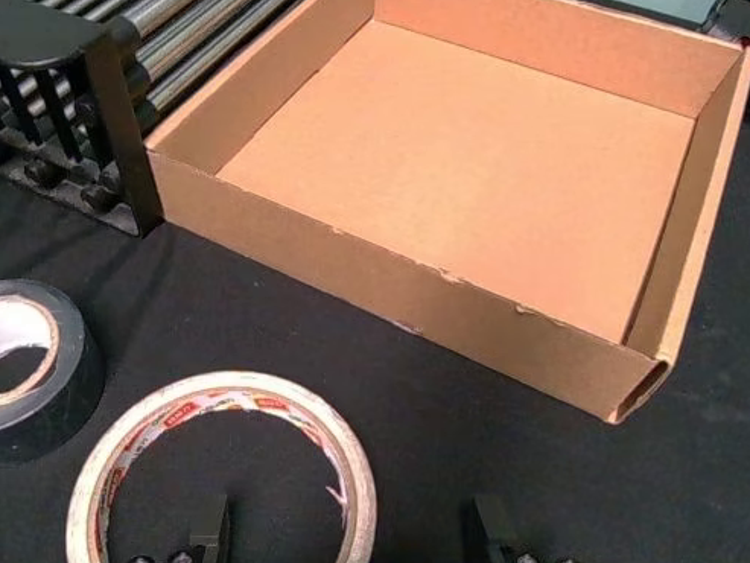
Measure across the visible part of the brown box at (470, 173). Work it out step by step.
True size ≈ 20.2 cm
Edge pixels: (198, 93), (706, 243)
Size in the image = √((706 − 198)² + (243 − 93)²) = 530 px
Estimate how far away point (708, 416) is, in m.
0.209
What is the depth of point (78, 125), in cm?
27.4
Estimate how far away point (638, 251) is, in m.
0.253
